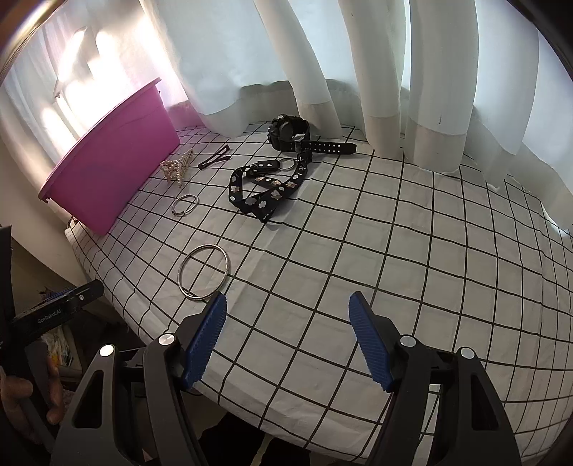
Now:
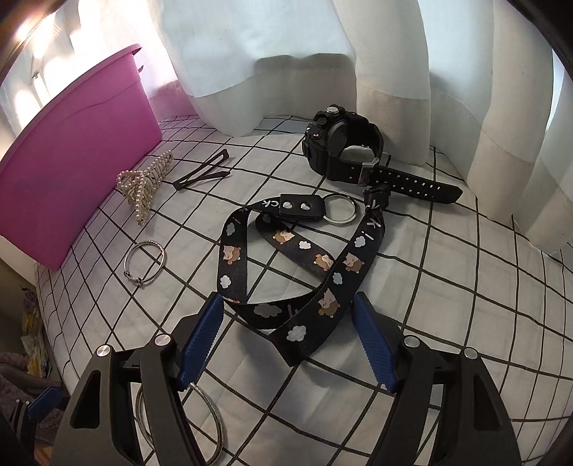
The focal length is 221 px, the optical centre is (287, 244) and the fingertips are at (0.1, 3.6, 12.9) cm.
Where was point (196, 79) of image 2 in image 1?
[206, 104]
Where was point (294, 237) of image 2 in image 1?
[264, 178]
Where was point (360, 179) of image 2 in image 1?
[296, 148]
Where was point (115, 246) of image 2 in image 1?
[161, 204]
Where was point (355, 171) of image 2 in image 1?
[292, 145]
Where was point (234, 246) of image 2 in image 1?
[236, 186]
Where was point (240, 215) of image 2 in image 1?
[238, 172]
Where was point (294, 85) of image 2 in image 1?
[265, 102]
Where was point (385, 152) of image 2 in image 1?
[315, 134]
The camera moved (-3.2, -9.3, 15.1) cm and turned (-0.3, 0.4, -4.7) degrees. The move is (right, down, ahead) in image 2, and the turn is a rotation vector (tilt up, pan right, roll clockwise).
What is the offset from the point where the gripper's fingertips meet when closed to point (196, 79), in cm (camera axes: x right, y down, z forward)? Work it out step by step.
Match in image 1: (206, 104)
Lens distortion: too large to triangulate
Depth ≈ 18.3 cm
Right of the camera ≈ -10.4 cm
Down from the camera ≈ -19.0 cm
From the fingertips = (right, down, depth) - fingertips = (-10.4, -19.0, 18.3) - (0.1, 3.6, 12.9) = (-10.5, -22.6, 5.4) cm
Is that point where the fingertips would close? no
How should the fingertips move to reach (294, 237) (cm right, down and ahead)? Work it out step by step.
Match in image 1: (264, 178)
Lens distortion: too large to triangulate
Depth ≈ 14.8 cm
Right of the camera = (x - centre x) × depth / focal length = (294 - 287) × 14.8 / 221 = 0.5 cm
Down from the camera = (y - centre y) × depth / focal length = (237 - 244) × 14.8 / 221 = -0.5 cm
From the fingertips = (right, down, depth) - fingertips = (0.5, -0.5, 14.8) - (0.1, 3.6, 12.9) = (0.4, -4.1, 1.9) cm
Is that point where the fingertips would close? no
